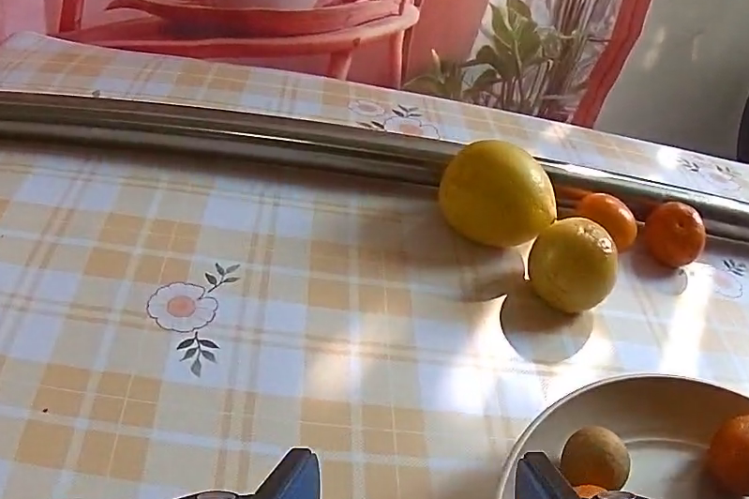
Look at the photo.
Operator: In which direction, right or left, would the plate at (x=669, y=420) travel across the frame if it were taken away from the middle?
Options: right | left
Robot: right
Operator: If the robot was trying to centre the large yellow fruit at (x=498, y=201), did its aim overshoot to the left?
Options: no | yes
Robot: yes
